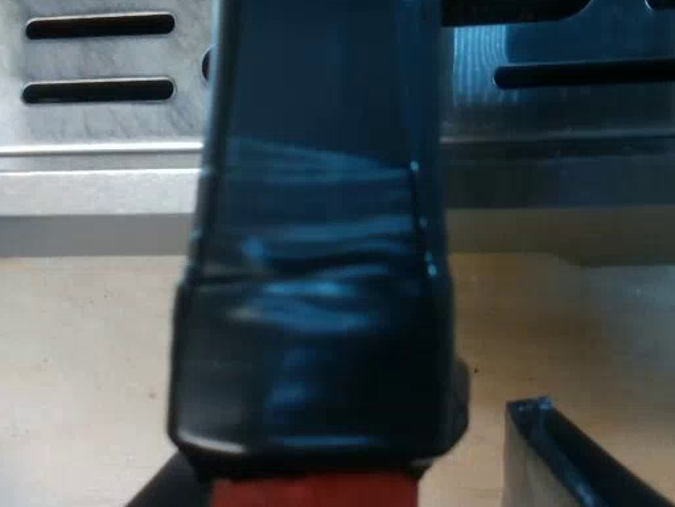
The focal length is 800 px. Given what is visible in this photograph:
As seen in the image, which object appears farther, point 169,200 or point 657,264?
point 657,264

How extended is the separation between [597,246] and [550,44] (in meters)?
0.054

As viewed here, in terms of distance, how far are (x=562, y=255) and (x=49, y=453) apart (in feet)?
0.531

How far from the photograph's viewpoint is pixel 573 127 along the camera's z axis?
176 mm

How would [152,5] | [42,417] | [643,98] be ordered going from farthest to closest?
1. [42,417]
2. [152,5]
3. [643,98]

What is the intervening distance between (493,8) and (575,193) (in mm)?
47

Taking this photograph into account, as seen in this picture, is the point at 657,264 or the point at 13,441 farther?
the point at 13,441

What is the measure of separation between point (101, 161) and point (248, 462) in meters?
0.122

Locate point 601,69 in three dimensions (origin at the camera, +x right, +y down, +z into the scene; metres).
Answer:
(0.058, -0.040, 0.178)

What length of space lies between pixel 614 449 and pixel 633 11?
0.116 metres

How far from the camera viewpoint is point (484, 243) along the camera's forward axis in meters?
0.205

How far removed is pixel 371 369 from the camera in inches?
3.62

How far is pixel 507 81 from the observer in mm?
181

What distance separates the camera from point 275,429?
0.089 m

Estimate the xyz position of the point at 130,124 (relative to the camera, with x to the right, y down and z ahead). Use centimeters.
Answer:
(-4.8, -3.0, 19.2)

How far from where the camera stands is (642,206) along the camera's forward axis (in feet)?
0.588

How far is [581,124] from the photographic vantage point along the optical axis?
6.91 inches

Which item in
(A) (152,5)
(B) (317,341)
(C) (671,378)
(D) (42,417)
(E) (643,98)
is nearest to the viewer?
(B) (317,341)

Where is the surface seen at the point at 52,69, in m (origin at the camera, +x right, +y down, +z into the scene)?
(-0.067, -0.043, 0.196)

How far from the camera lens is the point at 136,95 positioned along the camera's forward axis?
193mm

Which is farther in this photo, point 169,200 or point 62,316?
point 62,316

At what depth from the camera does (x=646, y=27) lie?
176 millimetres

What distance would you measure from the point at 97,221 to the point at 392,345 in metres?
0.126
